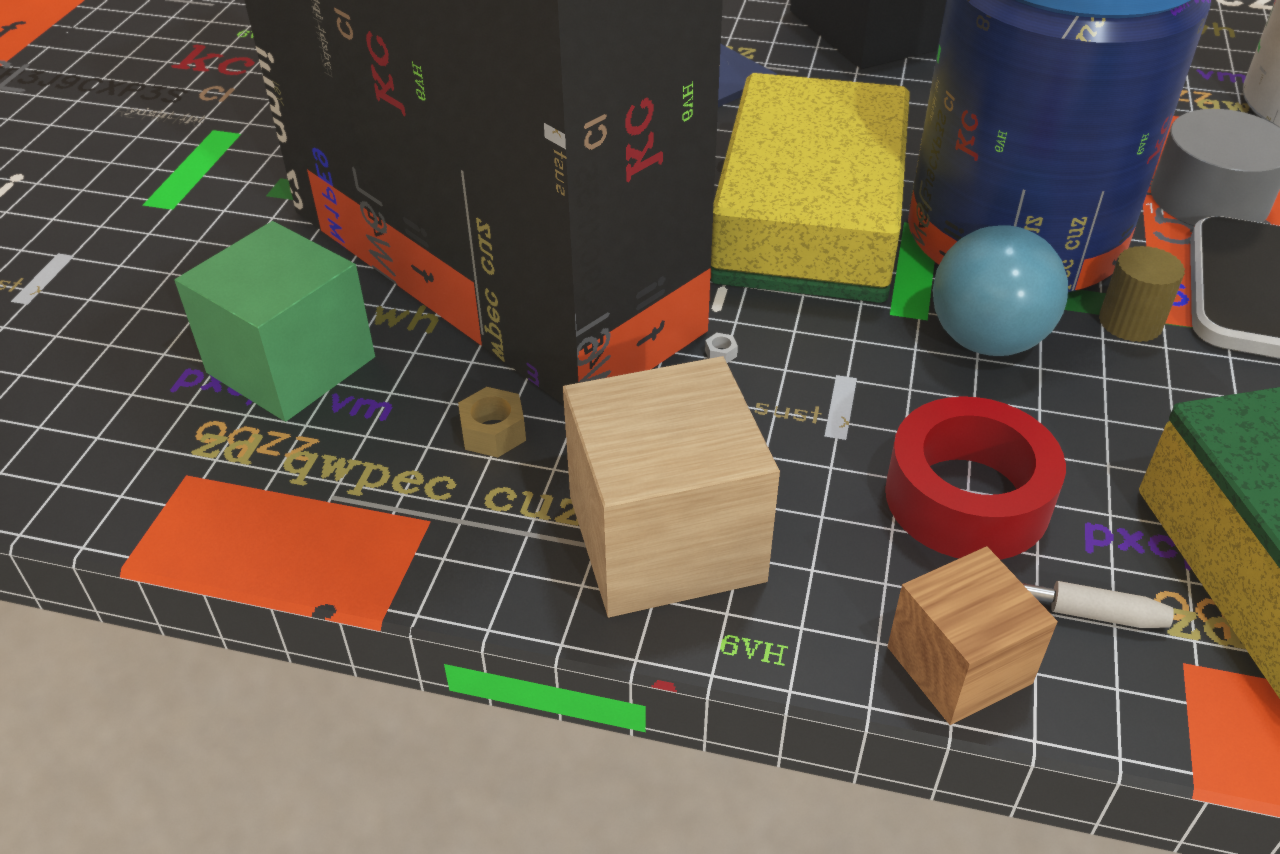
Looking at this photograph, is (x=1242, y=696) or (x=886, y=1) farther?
(x=886, y=1)

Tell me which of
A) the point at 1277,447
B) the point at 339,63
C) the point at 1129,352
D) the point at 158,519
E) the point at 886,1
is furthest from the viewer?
the point at 886,1

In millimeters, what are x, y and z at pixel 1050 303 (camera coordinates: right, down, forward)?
(130, -39, 383)

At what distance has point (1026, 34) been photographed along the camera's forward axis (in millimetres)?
364

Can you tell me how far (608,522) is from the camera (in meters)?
0.305

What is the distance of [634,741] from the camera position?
43.48 inches

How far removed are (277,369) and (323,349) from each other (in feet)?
0.060

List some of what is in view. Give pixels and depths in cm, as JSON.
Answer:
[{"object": "plug", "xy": [1104, 605], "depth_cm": 32.5}, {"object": "sponge", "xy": [812, 188], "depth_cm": 42.4}]

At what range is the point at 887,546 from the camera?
350mm

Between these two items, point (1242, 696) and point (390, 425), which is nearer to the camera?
point (1242, 696)

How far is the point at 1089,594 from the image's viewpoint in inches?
12.87

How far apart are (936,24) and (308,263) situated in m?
0.322

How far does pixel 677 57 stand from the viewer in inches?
13.12

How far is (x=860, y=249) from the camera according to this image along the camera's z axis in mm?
415

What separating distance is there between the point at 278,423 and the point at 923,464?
0.662 feet

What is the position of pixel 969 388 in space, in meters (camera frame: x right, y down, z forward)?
(0.108, -0.013, 0.398)

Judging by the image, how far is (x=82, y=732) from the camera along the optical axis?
1.114 meters

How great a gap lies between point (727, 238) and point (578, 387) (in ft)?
0.383
